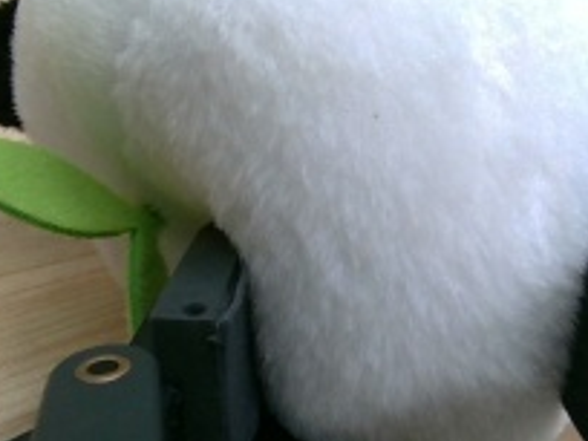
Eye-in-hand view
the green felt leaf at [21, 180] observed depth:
97 millimetres
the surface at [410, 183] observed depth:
77 millimetres
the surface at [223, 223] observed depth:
88 millimetres
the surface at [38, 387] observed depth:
136 millimetres
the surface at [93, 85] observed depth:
92 millimetres
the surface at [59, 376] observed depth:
69 millimetres
